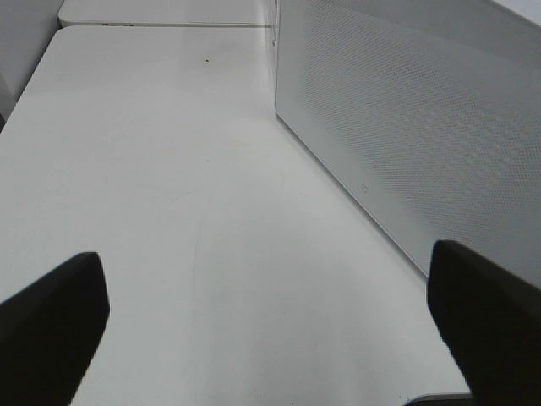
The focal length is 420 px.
Prompt: What distance is there between point [248, 182] and point [352, 359]? I need it in inches. Number only.
Response: 8.4

Prompt: Need the closer of point [352, 359] and point [248, 182] to the camera.
Response: point [352, 359]

Prompt: what depth is point [489, 195] at
I need it in inches. Number only.
Response: 11.6

